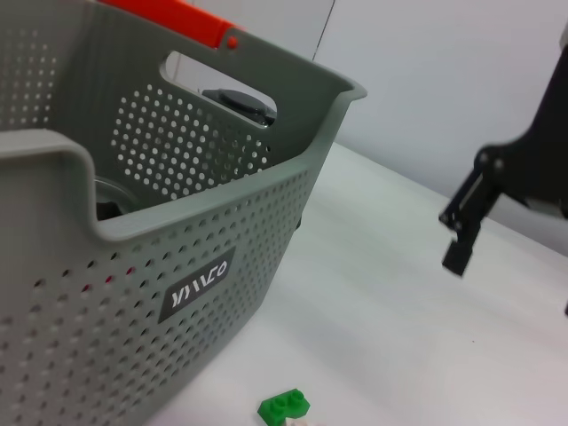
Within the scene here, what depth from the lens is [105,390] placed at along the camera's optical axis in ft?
0.77

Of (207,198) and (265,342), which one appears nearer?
(207,198)

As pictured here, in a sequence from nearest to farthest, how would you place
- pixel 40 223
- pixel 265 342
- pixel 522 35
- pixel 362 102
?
1. pixel 40 223
2. pixel 265 342
3. pixel 522 35
4. pixel 362 102

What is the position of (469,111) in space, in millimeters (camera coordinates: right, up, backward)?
(312, 172, -889)

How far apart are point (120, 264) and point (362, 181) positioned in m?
0.65

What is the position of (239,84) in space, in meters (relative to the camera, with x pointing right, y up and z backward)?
(-0.057, 0.192, -0.791)

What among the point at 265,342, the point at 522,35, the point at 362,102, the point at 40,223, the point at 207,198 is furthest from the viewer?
the point at 362,102

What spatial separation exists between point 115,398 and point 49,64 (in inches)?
11.70

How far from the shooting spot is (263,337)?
0.41 m

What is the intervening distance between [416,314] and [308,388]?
0.599 feet

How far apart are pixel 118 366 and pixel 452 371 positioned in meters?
0.31

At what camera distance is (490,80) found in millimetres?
865

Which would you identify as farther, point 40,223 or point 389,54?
point 389,54

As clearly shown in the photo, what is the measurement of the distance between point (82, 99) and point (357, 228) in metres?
0.34

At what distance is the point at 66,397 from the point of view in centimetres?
21.1

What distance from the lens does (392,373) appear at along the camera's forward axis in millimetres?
424

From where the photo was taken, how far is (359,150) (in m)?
0.98

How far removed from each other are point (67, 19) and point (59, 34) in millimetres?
13

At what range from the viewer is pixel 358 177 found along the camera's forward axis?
0.83 m

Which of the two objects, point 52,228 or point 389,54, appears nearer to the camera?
point 52,228

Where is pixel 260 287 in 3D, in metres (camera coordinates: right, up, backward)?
(-0.013, -0.050, -0.381)

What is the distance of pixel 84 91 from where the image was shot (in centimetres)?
46.6

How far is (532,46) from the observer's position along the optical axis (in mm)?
828
